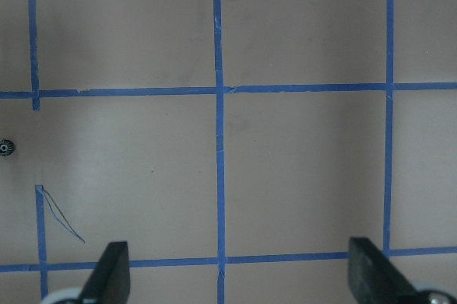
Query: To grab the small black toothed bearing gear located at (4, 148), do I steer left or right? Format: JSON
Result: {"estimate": "left"}
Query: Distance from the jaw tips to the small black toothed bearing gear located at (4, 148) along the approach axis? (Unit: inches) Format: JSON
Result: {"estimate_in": 12.7}
